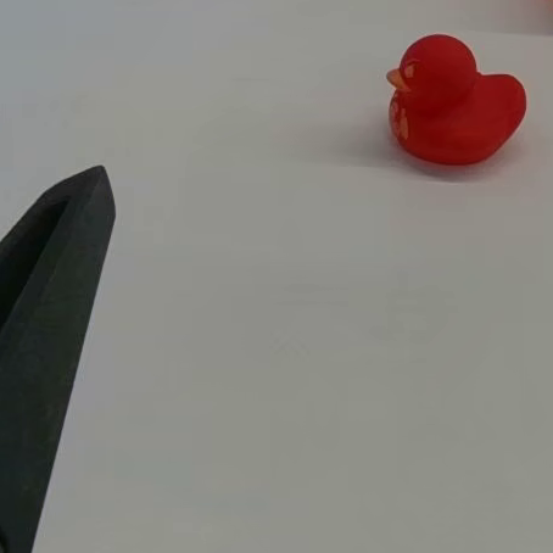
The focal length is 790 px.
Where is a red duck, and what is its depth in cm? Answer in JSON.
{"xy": [459, 107], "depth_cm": 27.7}
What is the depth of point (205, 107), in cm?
30.8
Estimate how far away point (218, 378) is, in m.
0.213
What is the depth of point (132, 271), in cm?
24.1
